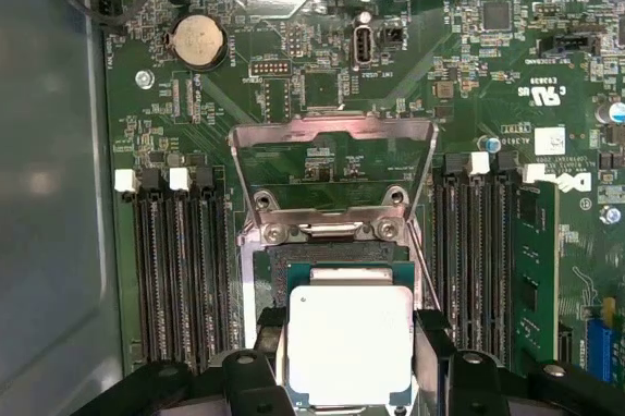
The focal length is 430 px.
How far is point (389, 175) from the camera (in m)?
0.183
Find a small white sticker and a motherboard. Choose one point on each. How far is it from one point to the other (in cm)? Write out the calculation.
Small white sticker: at (550, 138), depth ≈ 18.4 cm
Motherboard: at (320, 113), depth ≈ 18.1 cm
Gap across the image ≈ 9.9 cm
Depth gap = 18.4 − 18.1 = 0.3 cm
Distance = √(gap across the image² + depth gap²) = √(9.9² + 0.3²) = 9.9 cm
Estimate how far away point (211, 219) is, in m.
0.179
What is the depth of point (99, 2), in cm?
16.7
